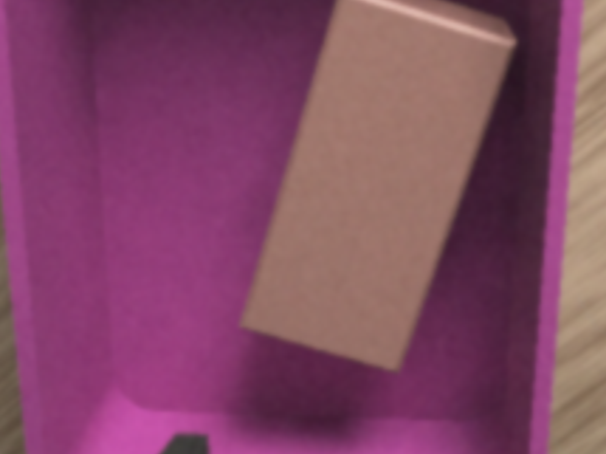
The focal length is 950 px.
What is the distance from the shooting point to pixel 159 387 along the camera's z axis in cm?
27.2

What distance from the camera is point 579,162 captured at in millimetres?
238

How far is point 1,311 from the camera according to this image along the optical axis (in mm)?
272

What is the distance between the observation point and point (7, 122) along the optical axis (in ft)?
0.642

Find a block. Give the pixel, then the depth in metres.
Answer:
(376, 170), 0.207 metres

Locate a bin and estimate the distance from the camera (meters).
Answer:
(195,52), 0.236 meters

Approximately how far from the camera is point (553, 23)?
185mm

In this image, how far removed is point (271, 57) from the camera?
0.234 m
